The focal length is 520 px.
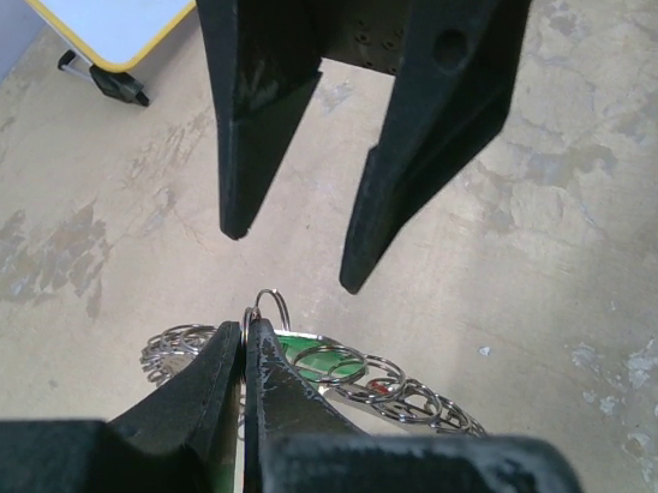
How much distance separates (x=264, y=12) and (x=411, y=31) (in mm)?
51

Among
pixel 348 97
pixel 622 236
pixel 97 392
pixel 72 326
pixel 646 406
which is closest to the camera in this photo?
pixel 646 406

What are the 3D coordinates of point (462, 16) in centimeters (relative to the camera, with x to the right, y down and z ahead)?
(2.9, -5.0, 11.5)

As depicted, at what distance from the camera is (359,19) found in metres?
0.166

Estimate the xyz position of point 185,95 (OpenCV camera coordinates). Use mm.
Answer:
(-134, -140, 466)

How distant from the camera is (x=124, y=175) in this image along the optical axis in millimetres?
436

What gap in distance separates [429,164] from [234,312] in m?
0.208

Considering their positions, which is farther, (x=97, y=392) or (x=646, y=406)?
(x=97, y=392)

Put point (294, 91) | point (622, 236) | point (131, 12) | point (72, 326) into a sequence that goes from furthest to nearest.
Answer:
point (131, 12) > point (72, 326) > point (622, 236) > point (294, 91)

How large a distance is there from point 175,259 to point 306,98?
0.219 m

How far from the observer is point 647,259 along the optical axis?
0.285 meters

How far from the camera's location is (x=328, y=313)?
0.318m

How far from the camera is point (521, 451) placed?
0.034 meters

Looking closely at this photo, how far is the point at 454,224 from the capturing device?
325mm

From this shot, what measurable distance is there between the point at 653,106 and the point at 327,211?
0.207 metres

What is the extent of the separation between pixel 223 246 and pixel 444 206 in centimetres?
15.3

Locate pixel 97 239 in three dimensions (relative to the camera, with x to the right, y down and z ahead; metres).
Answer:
(-0.190, -0.006, 0.405)

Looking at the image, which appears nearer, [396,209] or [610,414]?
[396,209]

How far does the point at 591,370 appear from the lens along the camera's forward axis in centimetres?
26.6

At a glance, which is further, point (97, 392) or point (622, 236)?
point (97, 392)

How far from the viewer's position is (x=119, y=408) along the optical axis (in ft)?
1.061

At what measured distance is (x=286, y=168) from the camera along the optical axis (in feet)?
1.266

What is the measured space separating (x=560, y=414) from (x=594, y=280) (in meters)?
0.074
